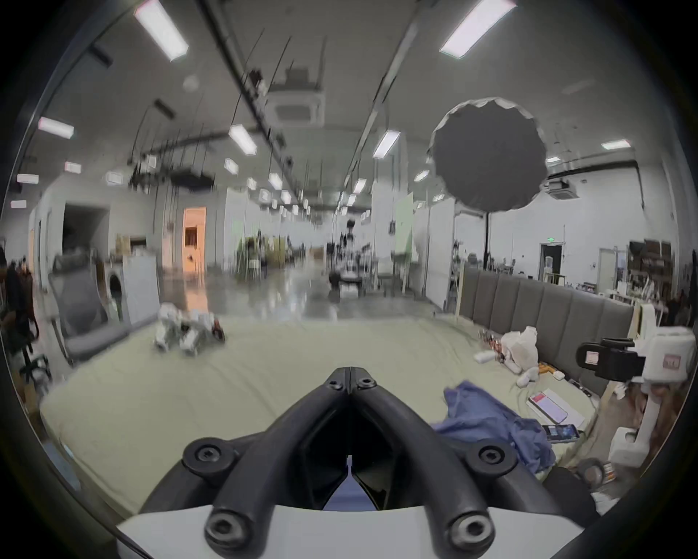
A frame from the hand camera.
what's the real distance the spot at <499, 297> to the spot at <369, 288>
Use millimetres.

The distance is about 3557 millimetres.

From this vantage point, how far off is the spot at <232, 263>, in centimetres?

It's about 624.1 centimetres away.

